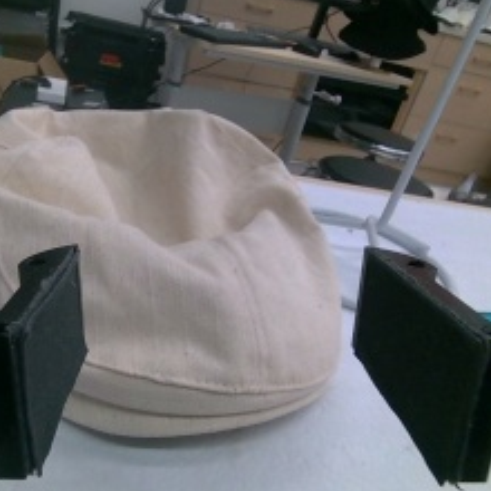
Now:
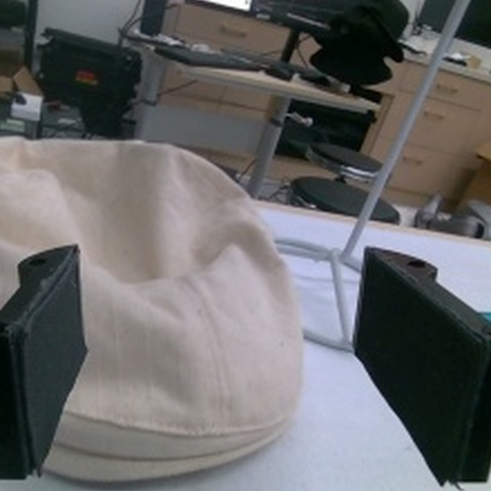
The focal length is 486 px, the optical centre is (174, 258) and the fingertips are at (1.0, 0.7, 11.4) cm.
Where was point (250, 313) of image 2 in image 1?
[287, 275]
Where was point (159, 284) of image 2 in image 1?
[193, 245]
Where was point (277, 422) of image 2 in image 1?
[317, 383]
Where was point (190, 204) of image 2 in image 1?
[222, 170]
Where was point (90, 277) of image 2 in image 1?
[123, 235]
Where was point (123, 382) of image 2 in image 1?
[160, 339]
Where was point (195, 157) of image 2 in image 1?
[226, 122]
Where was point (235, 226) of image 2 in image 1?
[268, 191]
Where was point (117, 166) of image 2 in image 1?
[146, 135]
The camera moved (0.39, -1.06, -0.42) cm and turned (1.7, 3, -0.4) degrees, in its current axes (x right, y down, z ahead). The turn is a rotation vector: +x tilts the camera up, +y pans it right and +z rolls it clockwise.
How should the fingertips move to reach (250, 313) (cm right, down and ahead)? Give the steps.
Match in image 1: (287, 275)
Lens distortion: small
With the camera's turn undone = (287, 275) rotated by (-1.7, -3, 0.4) degrees = (260, 290)
Disparity in y = 290 - 313 = -23 px
Pixels from centre = 290 - 258 = 32 px
Depth = (focal length × move down - pixels from centre × move ahead) / disparity = (486 × (-1.06) - 32 × (-0.42)) / (-23) = (-515.16 - (-13.44)) / (-23) = -501.72 / (-23) = 21.8 cm
Right of the camera = (x - centre x) × depth / focal length = (250 - 174) × 21.8 / 486 = 3.4 cm
Down from the camera = (y - centre y) × depth / focal length = (313 - 258) × 21.8 / 486 = 2.5 cm
From the fingertips = (right, down, depth) - fingertips = (3.4, 2.5, 21.8) - (1.0, 0.7, 11.4) = (2.4, 1.8, 10.4) cm
If I closed now, would that point be between the fingertips? no
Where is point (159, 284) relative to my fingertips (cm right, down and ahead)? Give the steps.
Match in image 1: (193, 245)
Lens distortion: small
With the camera's turn undone = (193, 245) rotated by (-1.7, -3, 0.4) degrees = (168, 259)
Disparity in y = 259 - 284 = -25 px
Pixels from centre = 259 - 258 = 1 px
Depth = (focal length × move down - pixels from centre × move ahead) / disparity = (486 × (-1.06) - 1 × (-0.42)) / (-25) = (-515.16 - (-0.42)) / (-25) = -514.74 / (-25) = 20.6 cm
Right of the camera = (x - centre x) × depth / focal length = (159 - 174) × 20.6 / 486 = -0.6 cm
Down from the camera = (y - centre y) × depth / focal length = (284 - 258) × 20.6 / 486 = 1.1 cm
From the fingertips = (right, down, depth) - fingertips = (-0.6, 1.1, 20.6) - (1.0, 0.7, 11.4) = (-1.6, 0.4, 9.2) cm
If I closed now, would that point be between the fingertips? no
